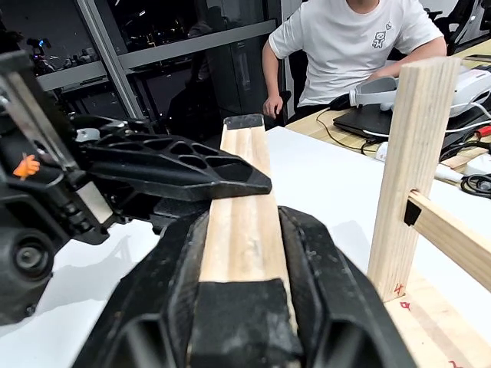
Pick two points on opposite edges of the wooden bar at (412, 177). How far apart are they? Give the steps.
True size ≈ 3.9 cm
Opposite edges: (384, 172), (432, 182)
Size in pixels = √((432 - 384)² + (182 - 172)²) = 49 px
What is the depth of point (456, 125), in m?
0.500
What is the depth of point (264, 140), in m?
0.152
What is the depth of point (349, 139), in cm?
58.1
